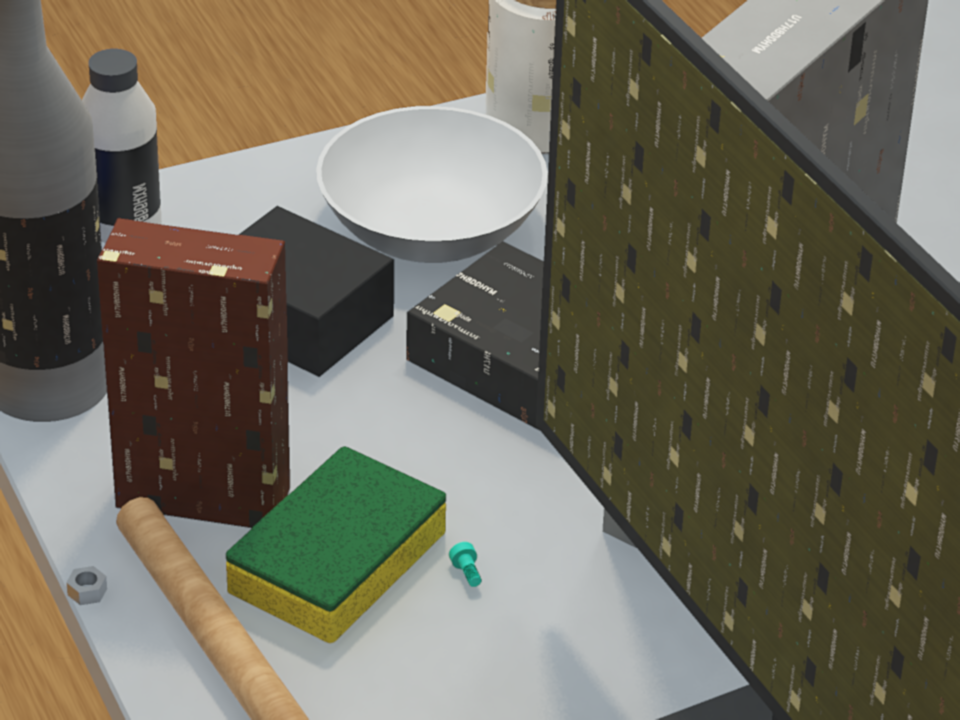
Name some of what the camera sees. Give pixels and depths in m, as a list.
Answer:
- box (196, 370): 1.587 m
- bottle (123, 141): 1.809 m

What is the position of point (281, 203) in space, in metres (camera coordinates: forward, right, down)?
(1.897, -0.130, -0.102)

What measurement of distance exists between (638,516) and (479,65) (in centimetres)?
170.9

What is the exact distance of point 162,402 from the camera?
5.269ft

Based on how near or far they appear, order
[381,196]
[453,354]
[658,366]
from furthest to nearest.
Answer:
[381,196] → [453,354] → [658,366]

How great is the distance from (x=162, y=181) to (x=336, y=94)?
3.930ft

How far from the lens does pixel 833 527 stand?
1.303m

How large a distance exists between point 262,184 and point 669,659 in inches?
19.64

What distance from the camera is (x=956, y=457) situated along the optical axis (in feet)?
3.906

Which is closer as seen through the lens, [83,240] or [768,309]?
[768,309]

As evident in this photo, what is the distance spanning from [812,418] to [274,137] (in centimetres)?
179.8

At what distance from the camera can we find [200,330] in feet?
5.145

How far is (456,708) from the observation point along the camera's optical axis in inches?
60.96

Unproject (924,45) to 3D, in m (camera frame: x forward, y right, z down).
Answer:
(2.063, 0.316, -0.223)

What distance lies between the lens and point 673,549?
1.462 metres

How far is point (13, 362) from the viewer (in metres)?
1.696

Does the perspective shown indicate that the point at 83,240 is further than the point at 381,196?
No

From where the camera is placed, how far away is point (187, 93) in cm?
309.3
